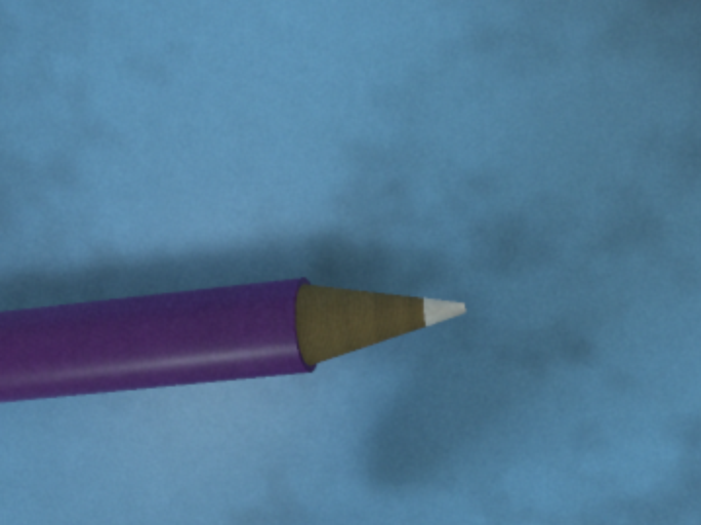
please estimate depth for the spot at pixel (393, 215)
7.8 cm

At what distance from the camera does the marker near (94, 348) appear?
7.8 cm

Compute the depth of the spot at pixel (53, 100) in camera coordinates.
7.9 cm

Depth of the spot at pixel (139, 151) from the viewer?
8.0 cm

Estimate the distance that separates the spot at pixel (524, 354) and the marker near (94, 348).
5.7 cm

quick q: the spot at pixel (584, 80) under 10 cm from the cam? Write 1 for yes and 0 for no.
1

